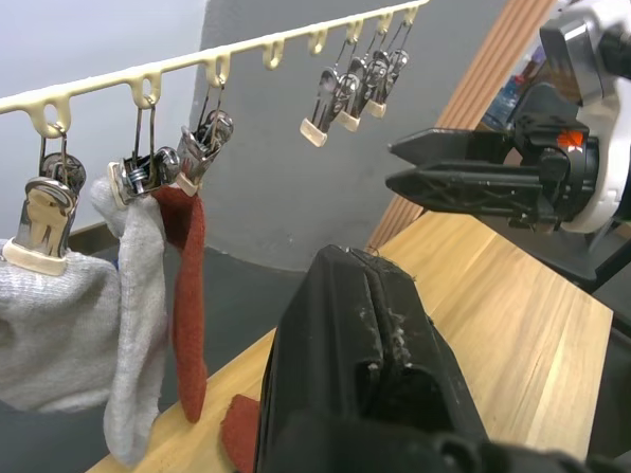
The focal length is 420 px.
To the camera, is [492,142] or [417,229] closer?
[492,142]

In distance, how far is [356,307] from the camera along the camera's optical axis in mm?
68

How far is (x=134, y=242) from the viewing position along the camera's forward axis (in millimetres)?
192

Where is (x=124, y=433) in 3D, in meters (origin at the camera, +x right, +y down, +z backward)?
(-0.109, 0.113, -0.234)

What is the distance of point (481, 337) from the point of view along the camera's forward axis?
43.7 cm

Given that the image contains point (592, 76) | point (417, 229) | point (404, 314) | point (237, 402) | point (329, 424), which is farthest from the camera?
point (417, 229)

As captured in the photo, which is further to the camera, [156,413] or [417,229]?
[417,229]

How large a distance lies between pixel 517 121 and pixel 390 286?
0.192m

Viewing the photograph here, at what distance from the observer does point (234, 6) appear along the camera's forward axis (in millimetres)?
758

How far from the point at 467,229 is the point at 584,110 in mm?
388

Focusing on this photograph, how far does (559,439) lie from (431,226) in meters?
0.275

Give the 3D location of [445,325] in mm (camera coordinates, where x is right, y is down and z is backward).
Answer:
(134, 92, -432)

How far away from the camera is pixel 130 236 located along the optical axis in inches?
7.51

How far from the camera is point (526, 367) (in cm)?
43.1

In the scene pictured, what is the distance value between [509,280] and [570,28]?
406 millimetres

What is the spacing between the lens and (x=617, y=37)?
0.181m

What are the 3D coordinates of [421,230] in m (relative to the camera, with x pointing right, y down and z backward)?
(0.137, -0.008, -0.541)

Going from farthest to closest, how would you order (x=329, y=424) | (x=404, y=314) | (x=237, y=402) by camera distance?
(x=237, y=402), (x=404, y=314), (x=329, y=424)

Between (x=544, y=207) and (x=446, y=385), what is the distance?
0.550 ft

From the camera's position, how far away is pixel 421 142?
24.7 cm

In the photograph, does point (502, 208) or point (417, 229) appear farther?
point (417, 229)

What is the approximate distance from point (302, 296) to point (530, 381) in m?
0.432

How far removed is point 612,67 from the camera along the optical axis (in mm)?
186
